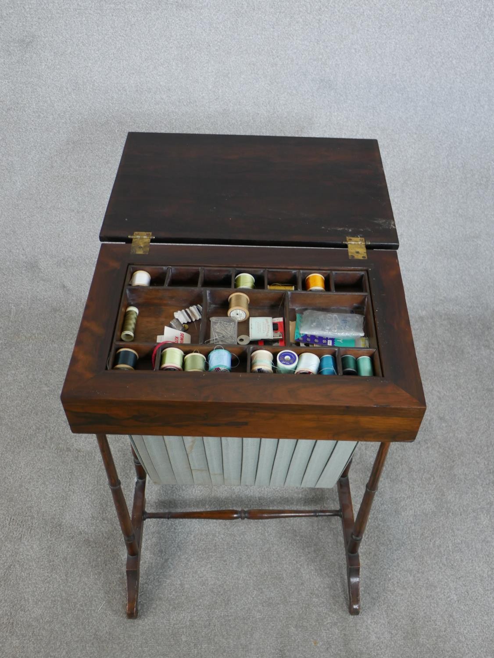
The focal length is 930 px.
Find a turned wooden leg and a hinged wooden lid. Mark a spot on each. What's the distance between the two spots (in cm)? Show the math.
Turned wooden leg: at (126, 521), depth: about 145.7 cm
Hinged wooden lid: at (249, 190), depth: about 149.2 cm
Offset across the image: about 56.1 cm
Depth offset = 149.2 - 145.7 = 3.5 cm
Straight-line distance = sqrt(offset across the image^2 + depth offset^2) = sqrt(56.1^2 + 3.5^2) = 56.2 cm
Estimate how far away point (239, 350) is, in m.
1.266
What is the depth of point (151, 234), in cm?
140.5
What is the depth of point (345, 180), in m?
1.516
